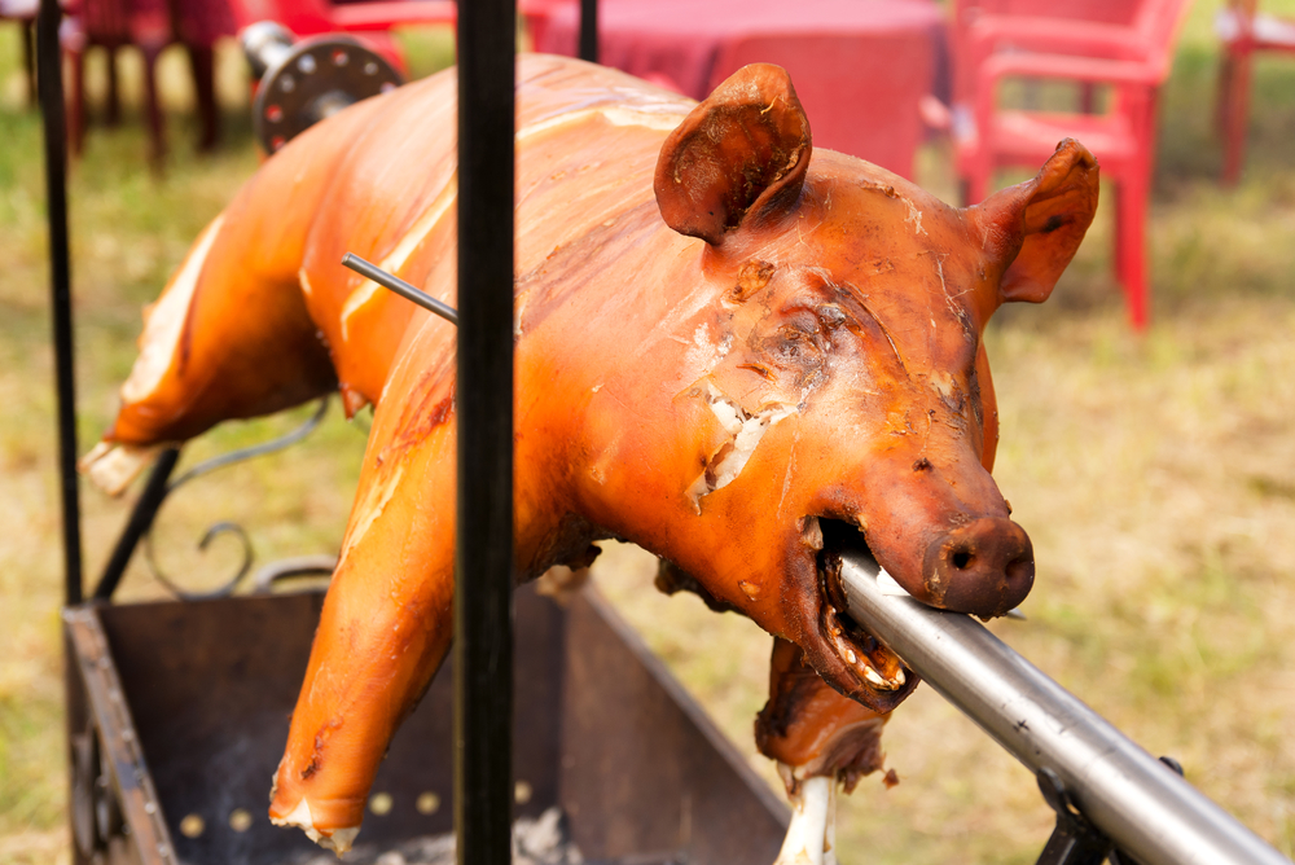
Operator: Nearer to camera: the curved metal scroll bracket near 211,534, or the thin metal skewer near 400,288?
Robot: the thin metal skewer
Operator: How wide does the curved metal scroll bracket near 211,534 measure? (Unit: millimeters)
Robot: approximately 131 millimeters
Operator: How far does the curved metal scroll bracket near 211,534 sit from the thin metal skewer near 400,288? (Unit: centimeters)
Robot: approximately 91.3 centimeters
